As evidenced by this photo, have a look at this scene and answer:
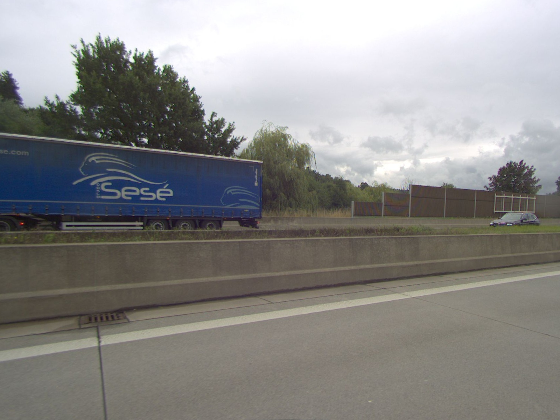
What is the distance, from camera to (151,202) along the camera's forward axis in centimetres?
1679

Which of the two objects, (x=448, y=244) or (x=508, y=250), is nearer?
(x=448, y=244)

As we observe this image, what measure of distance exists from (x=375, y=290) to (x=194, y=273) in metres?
3.30

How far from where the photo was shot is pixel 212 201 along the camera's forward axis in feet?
59.5

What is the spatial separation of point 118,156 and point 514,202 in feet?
168

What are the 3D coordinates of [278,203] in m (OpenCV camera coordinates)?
(-0.08, -0.34, 20.01)

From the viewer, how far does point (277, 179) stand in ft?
65.6

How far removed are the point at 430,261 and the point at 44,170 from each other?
15070 mm

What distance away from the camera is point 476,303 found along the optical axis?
5.64m

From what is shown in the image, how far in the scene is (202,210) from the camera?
58.6 ft

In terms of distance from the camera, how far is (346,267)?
7.43 meters

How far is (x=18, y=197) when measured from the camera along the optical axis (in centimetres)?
1411

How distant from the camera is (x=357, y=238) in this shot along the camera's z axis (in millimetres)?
7695

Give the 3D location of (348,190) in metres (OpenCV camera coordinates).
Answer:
(11.85, -3.16, 59.43)

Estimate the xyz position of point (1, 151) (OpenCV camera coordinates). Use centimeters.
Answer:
(-1089, -220, 1391)

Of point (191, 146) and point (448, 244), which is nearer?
point (448, 244)

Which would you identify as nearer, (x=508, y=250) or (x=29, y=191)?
(x=508, y=250)

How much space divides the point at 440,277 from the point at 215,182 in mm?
12986

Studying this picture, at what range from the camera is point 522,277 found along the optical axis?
25.8 feet

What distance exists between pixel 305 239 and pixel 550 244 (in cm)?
1052

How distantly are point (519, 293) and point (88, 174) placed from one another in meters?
16.0

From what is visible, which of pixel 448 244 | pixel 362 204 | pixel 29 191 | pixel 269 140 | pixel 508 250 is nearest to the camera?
pixel 448 244

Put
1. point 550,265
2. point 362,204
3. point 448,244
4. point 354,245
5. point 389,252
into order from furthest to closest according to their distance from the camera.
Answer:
point 362,204
point 550,265
point 448,244
point 389,252
point 354,245
